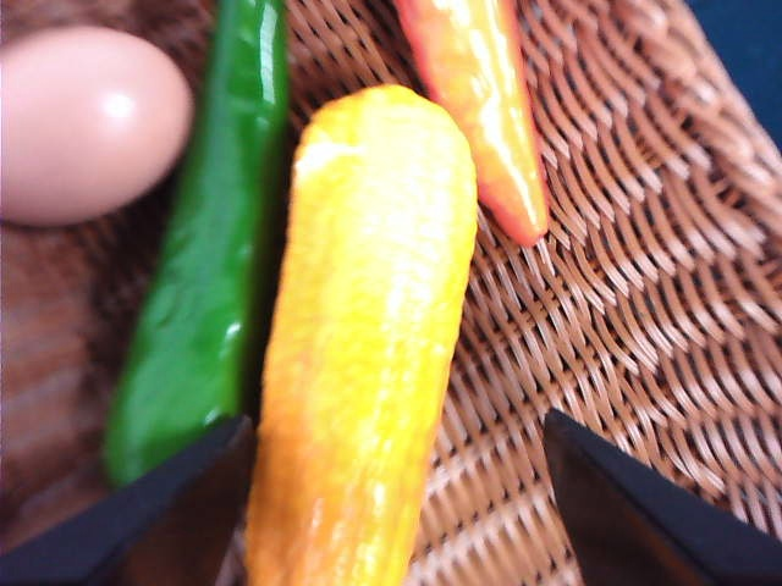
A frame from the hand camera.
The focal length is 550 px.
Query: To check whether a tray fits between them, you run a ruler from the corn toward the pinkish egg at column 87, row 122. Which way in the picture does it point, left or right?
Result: left
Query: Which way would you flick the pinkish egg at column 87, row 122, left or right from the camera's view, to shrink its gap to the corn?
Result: right
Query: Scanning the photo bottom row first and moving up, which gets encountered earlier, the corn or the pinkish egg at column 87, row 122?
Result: the corn
